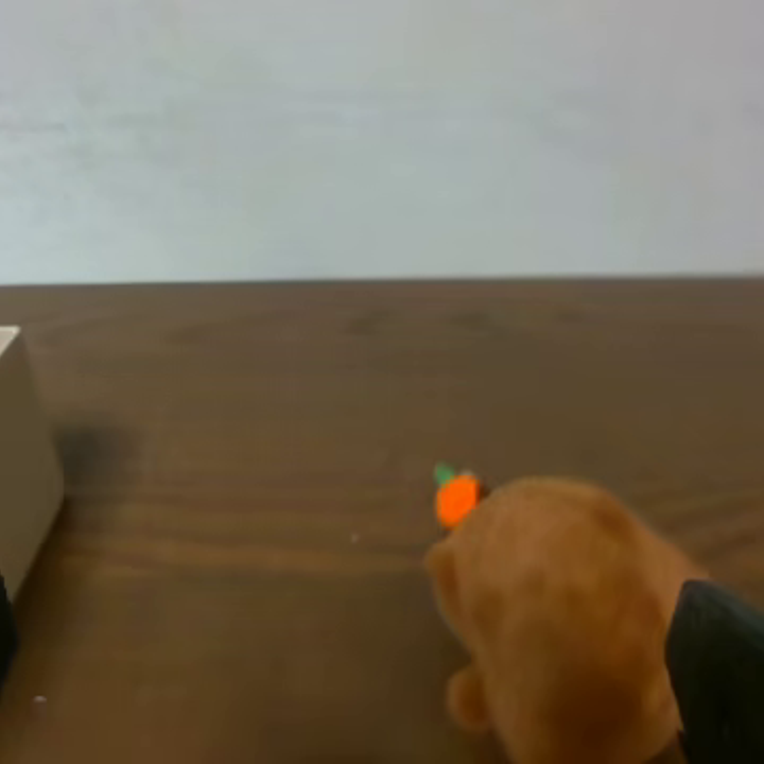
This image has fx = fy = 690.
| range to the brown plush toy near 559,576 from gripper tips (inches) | 5.5 |
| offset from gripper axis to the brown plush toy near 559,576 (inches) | 2.8 right, 2.8 down |
